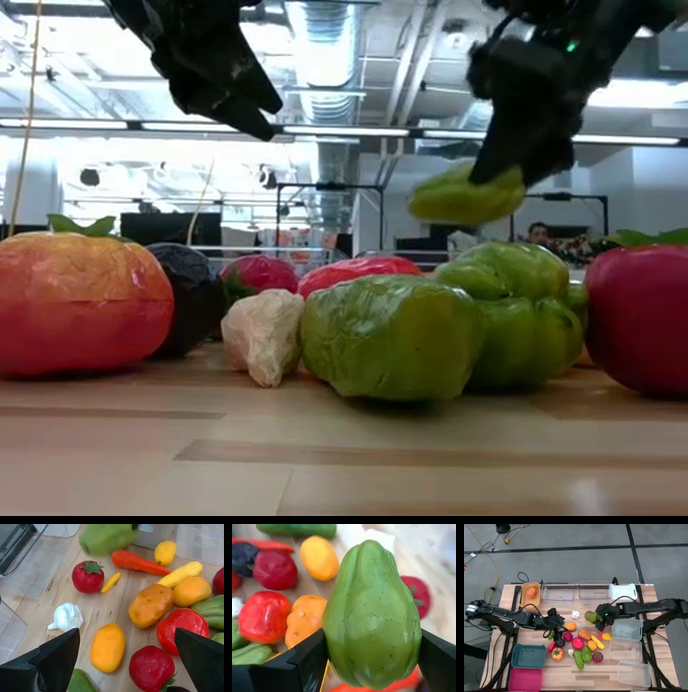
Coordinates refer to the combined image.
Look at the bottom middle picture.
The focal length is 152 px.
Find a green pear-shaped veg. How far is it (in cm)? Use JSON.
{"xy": [371, 612], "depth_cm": 8.6}
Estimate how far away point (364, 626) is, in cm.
8.4
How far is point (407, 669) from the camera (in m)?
0.089
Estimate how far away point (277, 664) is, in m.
0.058
